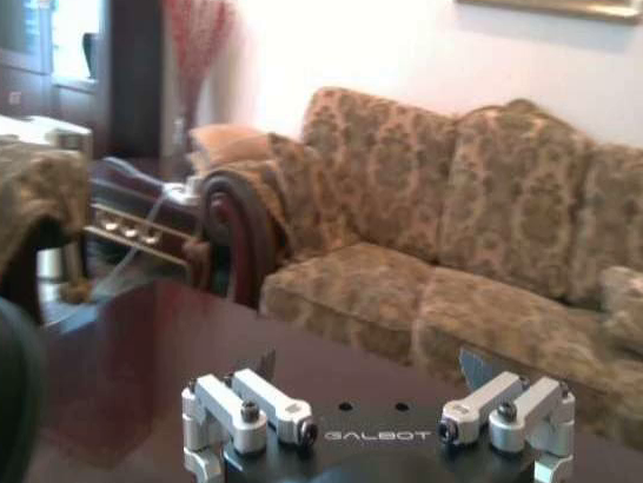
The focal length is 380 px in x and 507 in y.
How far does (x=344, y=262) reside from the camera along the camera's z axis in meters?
1.447

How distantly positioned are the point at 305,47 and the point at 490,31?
3.221 ft

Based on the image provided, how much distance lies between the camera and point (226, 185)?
1.401 metres

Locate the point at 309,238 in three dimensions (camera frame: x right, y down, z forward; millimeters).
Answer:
(-42, -11, 1472)

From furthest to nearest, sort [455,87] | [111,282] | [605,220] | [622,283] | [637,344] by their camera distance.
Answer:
[455,87]
[111,282]
[605,220]
[622,283]
[637,344]

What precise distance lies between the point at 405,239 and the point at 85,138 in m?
1.687

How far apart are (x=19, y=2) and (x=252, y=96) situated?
4.790 ft

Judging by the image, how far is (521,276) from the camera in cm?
154.4

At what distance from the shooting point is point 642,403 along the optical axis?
97.1 cm

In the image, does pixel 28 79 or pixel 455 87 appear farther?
pixel 28 79

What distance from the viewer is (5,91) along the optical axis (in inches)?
98.54

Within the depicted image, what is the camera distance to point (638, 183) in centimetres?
142.8

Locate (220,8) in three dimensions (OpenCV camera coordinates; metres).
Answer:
(-0.581, -1.020, 2.259)

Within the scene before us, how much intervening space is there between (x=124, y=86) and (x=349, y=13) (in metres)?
1.333

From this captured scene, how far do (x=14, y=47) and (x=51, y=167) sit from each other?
187.7 cm

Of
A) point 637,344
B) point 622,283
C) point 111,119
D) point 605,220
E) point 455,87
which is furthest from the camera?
point 111,119

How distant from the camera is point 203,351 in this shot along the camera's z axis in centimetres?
77.3

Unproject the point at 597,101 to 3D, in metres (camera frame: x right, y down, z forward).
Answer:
(1.291, -0.489, 1.692)

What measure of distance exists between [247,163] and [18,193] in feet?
2.279

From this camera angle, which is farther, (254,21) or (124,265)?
(254,21)

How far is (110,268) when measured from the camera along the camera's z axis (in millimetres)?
1765

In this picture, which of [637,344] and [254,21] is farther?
[254,21]

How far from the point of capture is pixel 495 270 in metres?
1.578
